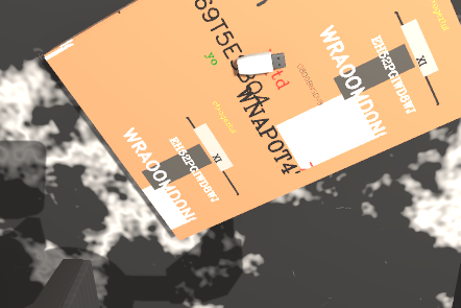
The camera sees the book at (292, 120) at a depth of 312 millimeters.
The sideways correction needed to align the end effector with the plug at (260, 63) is 7 millimeters to the left.
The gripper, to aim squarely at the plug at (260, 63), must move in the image up.
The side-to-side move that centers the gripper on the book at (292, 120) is 11 millimeters to the right.
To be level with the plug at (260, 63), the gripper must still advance 149 millimeters.
